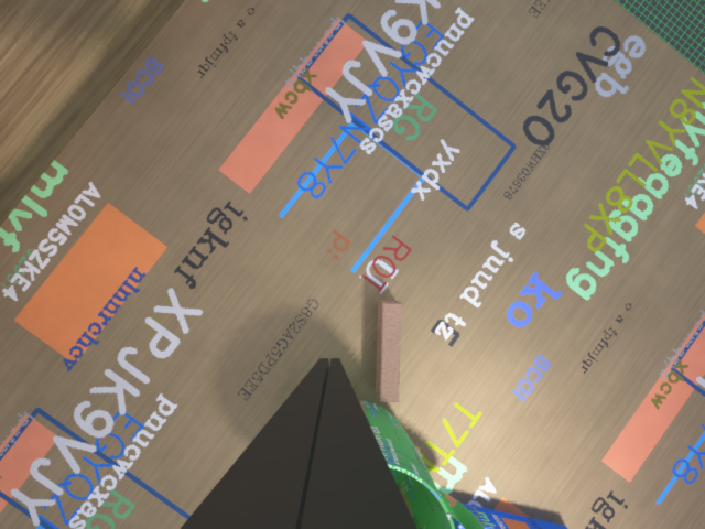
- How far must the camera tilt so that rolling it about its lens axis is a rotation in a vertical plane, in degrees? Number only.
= 87
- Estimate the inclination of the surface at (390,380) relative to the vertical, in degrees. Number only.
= 90
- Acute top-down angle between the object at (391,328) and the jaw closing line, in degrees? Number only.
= 88
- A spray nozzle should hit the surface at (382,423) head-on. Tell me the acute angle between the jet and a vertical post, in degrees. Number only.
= 88
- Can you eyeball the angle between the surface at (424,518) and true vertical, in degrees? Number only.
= 2
